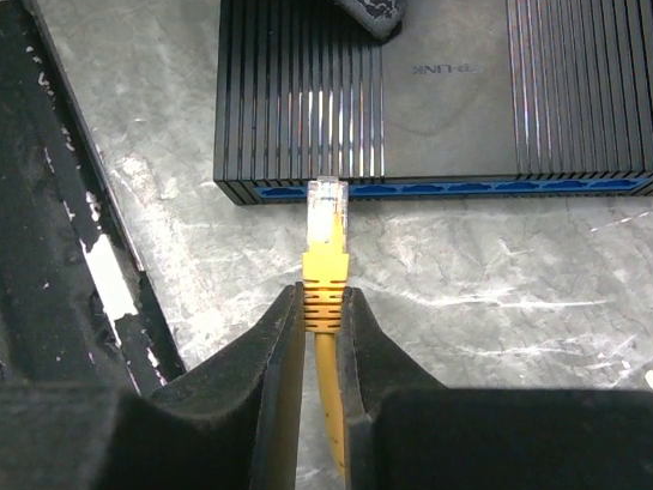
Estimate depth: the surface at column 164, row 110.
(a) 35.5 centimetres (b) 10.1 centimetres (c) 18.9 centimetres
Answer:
(c) 18.9 centimetres
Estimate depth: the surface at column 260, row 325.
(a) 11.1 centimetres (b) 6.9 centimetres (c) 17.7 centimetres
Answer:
(a) 11.1 centimetres
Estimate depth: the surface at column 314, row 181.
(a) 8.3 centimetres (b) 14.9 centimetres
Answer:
(b) 14.9 centimetres
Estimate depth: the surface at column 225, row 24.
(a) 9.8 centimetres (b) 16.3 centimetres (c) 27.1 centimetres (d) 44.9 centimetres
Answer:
(b) 16.3 centimetres
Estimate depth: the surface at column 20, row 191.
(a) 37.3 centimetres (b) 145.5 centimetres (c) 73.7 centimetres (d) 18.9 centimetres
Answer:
(d) 18.9 centimetres
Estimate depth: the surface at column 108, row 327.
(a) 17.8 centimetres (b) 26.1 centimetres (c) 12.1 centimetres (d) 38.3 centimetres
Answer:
(a) 17.8 centimetres
